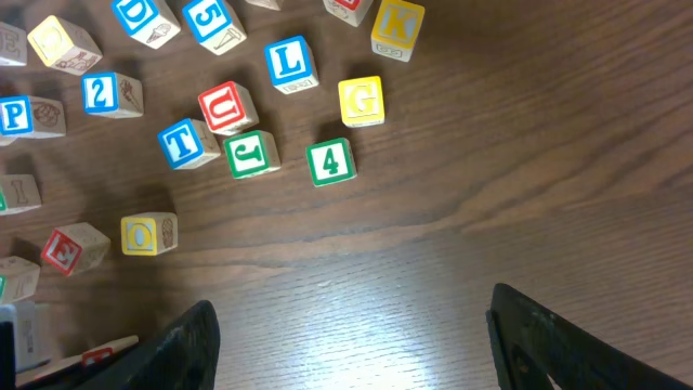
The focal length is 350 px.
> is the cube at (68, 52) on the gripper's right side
no
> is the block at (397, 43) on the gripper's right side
yes
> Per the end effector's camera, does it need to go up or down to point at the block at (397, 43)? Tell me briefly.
In the picture, up.
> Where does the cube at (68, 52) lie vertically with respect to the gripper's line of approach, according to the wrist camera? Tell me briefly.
Estimate: 5.8 cm up.
